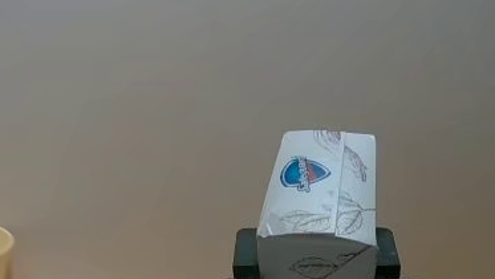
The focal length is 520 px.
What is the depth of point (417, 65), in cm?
42.6
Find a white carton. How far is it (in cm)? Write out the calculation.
Position in the image: (317, 217)
Opposite edges: (258, 244), (374, 244)
Span in pixels = 374 - 258 = 116 px
Physical span ≈ 3.4 cm
Distance = focal length · physical span / span in pixels = 520 · 3.4 / 116 = 15.2 cm
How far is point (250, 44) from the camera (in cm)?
45.1
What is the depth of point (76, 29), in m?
0.481
